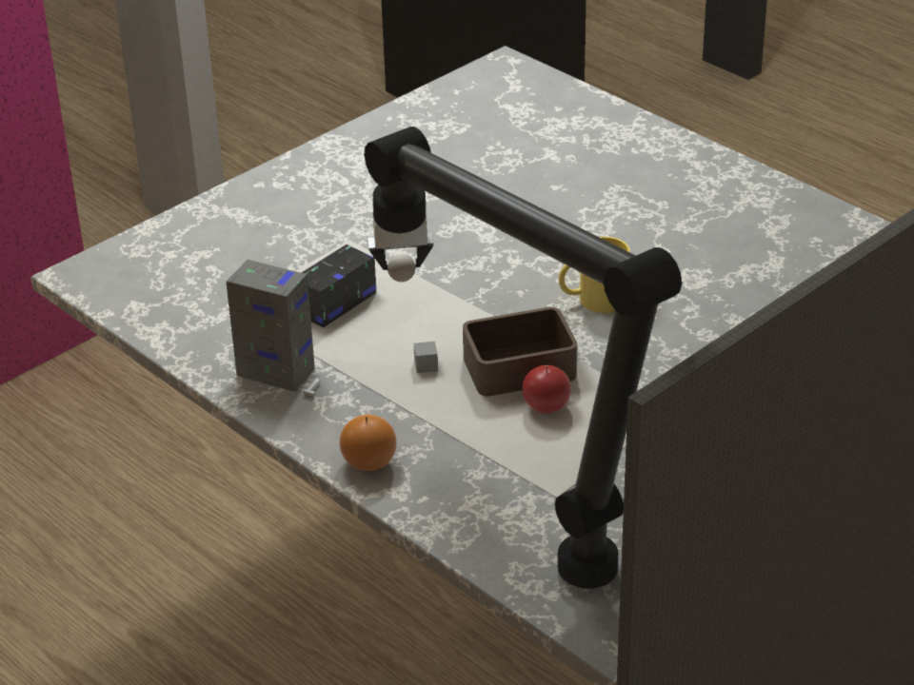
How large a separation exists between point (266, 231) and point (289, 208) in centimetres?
7.9

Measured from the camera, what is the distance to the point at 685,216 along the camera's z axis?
326.2cm

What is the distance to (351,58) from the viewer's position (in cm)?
565.4

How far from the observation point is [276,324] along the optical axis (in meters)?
2.833

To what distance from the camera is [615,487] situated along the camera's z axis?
249.5 centimetres

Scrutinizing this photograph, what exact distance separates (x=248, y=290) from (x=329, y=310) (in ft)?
0.751

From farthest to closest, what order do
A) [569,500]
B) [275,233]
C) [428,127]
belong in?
1. [428,127]
2. [275,233]
3. [569,500]

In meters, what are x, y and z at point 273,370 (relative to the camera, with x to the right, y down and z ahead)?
(-0.275, 0.042, 2.890)

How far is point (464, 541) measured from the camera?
2.623 m

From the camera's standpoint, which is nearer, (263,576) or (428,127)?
(428,127)

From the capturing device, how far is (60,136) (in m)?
4.238

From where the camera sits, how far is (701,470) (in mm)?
2264

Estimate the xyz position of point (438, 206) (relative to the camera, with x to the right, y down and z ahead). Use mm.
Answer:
(-32, -232, 3303)

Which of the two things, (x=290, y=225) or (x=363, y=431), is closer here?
(x=363, y=431)

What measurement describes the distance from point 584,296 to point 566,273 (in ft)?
0.170

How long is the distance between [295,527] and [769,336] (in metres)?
1.942

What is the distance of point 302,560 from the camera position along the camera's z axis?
12.896 ft
